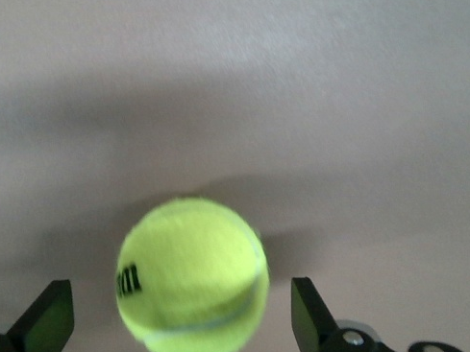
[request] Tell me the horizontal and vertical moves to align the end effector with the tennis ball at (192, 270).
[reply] That's 0.005 meters to the right and 0.017 meters up.
